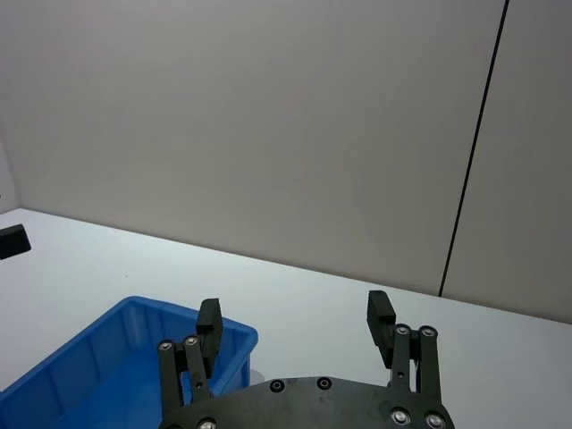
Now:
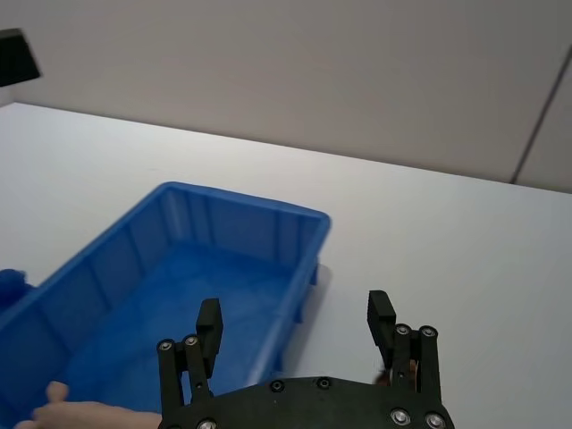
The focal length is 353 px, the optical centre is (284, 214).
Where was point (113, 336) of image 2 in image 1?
out of view
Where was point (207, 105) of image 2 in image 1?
[183, 219]
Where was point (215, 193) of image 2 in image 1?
[168, 308]
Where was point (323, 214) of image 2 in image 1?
[252, 329]
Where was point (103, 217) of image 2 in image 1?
[75, 322]
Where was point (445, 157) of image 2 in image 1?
[381, 271]
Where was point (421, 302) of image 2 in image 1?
hidden
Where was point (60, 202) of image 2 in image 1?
[39, 307]
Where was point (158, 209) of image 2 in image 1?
[119, 320]
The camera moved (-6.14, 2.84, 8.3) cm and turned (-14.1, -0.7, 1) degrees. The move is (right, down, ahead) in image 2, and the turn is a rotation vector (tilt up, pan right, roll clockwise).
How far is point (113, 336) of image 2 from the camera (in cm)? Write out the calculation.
In image 1: out of view, so can't triangulate
Depth by eye ≈ 29.1 cm
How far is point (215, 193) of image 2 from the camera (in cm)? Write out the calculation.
In image 1: (168, 308)
Lens distortion: small
With the camera's turn undone = (168, 308) rotated by (14.1, 0.7, -1) degrees = (177, 221)
Disparity in x = 177 − 215 = -38 px
Pixels from centre = 177 − 284 = -107 px
Depth = (focal length × move right − pixels from centre × move ahead) ÷ disparity = (353 × (-6.14) − (-107) × 8.3) ÷ (-38) = (-2167.42 − (-888.1)) ÷ (-38) = -1279.32 ÷ (-38) = 33.7 cm
